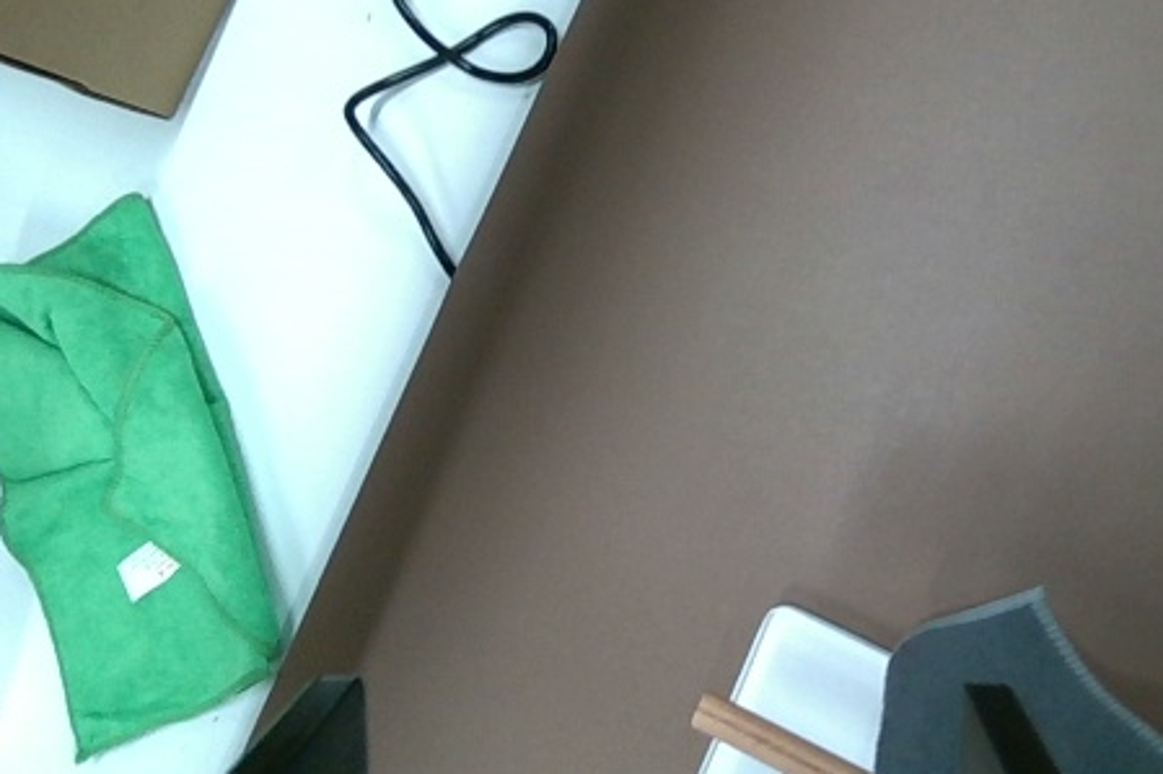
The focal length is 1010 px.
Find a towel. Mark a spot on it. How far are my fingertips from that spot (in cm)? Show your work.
Where the fingertips would meet: pixel (667, 698), depth: about 16.4 cm
Towel: pixel (81, 371), depth: about 55.3 cm
Ahead = object depth - fingertip depth = 55.3 - 16.4 = 38.9 cm
Right of the fingertips: about -35.0 cm
Down from the fingertips: about -3.3 cm
Straight-line distance = sqrt(ahead^2 + right^2 + down^2) = sqrt(38.9^2 + (-35.0)^2 + (-3.3)^2) = 52.4 cm
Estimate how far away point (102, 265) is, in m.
0.579
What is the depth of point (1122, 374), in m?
0.456
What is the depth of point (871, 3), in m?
0.496
